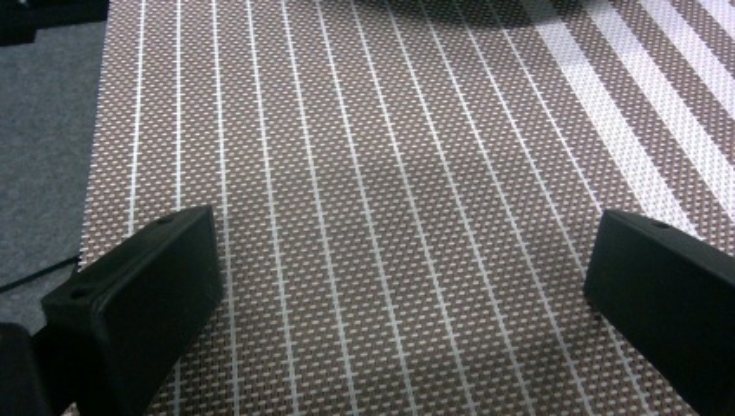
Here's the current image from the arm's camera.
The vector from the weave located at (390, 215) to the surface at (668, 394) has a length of 7.7 cm.
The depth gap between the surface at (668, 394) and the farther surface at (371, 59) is 4.5 cm.
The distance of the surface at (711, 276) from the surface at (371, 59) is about 10.9 cm.
